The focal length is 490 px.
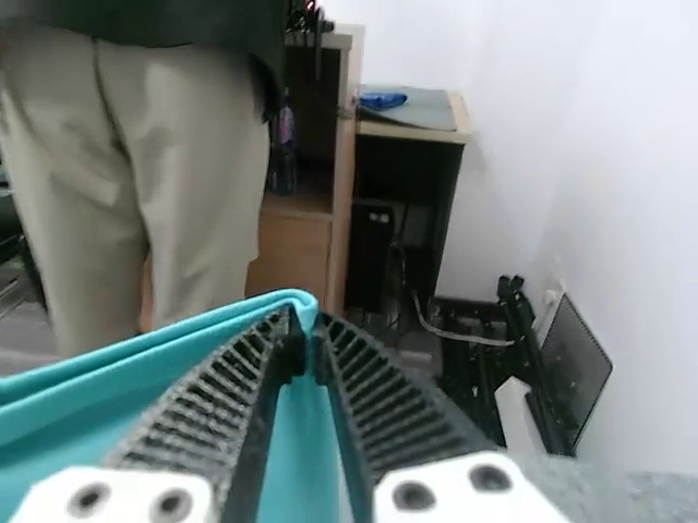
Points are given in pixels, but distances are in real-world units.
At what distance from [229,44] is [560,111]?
0.78m

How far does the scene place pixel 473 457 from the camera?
0.08m

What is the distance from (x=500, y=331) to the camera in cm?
132.6

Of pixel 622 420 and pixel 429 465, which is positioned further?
pixel 622 420

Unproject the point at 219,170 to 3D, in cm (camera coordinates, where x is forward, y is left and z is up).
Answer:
(60.5, 15.0, 10.2)

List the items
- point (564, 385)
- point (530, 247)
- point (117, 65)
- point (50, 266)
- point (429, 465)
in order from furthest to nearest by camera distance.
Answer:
point (530, 247) → point (564, 385) → point (50, 266) → point (117, 65) → point (429, 465)

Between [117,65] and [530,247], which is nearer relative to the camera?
[117,65]

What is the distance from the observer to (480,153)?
1.17 metres

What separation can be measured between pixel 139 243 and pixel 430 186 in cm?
73.3

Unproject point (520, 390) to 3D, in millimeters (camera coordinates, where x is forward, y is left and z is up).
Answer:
(1069, -383, -294)

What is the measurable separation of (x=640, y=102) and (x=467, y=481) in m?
0.92

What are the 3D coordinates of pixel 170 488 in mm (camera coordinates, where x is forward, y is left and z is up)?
(74, 25, -35)

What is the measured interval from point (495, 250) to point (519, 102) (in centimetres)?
36.3

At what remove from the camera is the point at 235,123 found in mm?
593

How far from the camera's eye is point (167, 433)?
8.9 centimetres

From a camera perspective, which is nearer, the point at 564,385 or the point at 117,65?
the point at 117,65

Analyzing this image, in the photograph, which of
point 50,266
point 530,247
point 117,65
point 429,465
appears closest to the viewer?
point 429,465

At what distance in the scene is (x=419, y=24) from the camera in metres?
1.10

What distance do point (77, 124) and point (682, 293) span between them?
812mm

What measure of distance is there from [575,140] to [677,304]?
446 mm

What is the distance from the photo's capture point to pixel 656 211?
0.76 meters

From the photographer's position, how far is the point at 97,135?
0.58 metres

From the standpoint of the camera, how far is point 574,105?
41.00 inches
